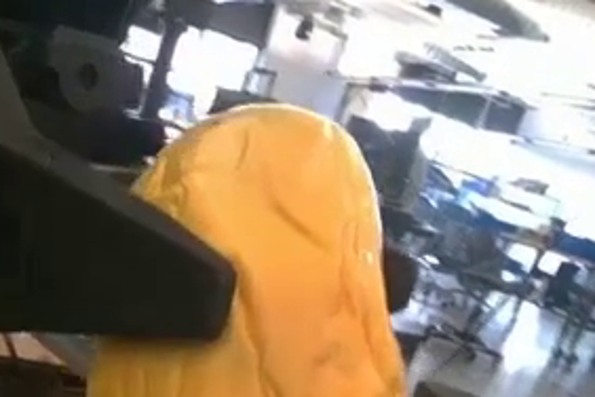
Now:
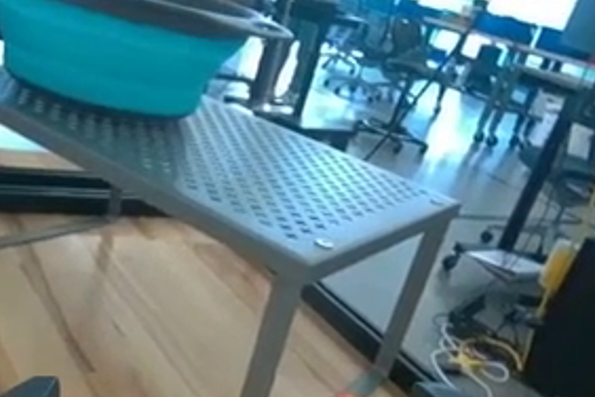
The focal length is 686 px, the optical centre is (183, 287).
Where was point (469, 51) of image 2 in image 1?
[547, 267]
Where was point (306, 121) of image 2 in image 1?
hidden
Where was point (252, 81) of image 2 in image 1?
hidden
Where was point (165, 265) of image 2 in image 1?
out of view
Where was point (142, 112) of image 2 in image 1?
hidden
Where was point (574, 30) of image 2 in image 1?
out of view
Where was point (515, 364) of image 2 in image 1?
out of view
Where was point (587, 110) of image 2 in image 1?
out of view
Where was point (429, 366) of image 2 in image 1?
out of view
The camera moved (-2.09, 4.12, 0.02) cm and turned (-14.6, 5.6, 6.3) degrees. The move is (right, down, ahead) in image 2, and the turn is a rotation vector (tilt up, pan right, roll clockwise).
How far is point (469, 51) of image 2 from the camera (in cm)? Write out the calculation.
In image 1: (547, 267)
Lens distortion: small
With the camera's turn undone = (547, 267) rotated by (14.6, -5.6, -6.3) degrees = (466, 55)
Disparity in y = 55 - 51 = 4 px, too small to triangulate
Depth ~ 470.4 cm
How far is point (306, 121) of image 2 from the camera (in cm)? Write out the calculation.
In image 1: hidden, so can't triangulate
Depth ~ 469.9 cm
